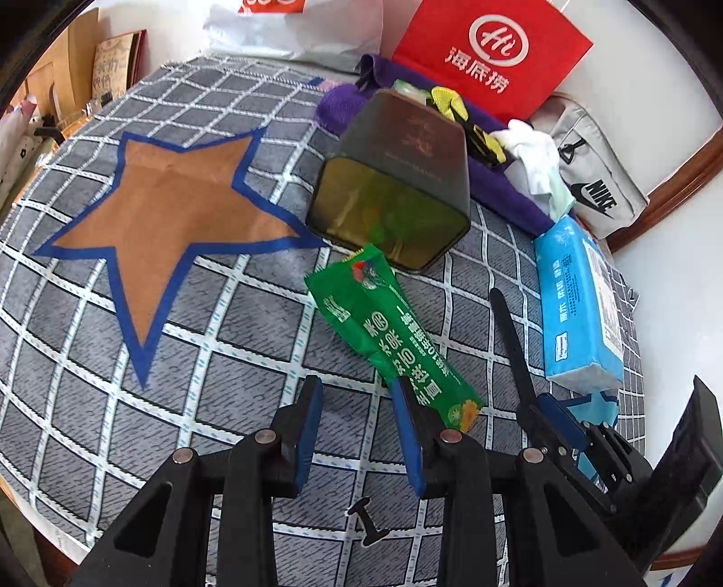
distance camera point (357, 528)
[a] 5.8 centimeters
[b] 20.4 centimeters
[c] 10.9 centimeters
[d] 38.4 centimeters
[c] 10.9 centimeters
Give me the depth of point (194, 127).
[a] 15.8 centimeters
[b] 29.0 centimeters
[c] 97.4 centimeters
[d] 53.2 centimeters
[a] 15.8 centimeters
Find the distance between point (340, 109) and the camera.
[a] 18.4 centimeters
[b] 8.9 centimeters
[a] 18.4 centimeters
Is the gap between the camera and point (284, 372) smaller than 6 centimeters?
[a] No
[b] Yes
[a] No
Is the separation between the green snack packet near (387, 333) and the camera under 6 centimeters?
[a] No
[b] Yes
[a] No
